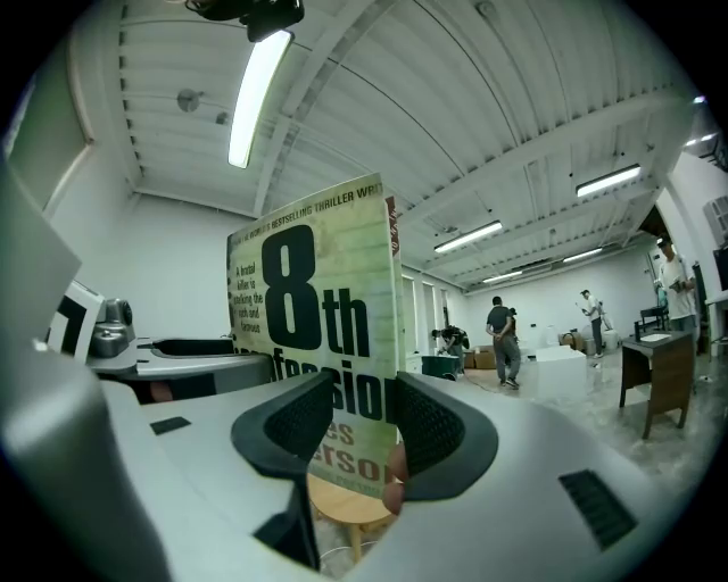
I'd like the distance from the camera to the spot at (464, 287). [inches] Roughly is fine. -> 206 in
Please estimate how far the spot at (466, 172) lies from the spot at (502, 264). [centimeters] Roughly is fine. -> 367 cm
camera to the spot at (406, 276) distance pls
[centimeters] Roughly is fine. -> 404 cm
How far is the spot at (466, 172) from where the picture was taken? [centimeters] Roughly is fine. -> 157 cm
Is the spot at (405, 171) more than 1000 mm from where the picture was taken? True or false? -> true
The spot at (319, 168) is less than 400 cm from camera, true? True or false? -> true
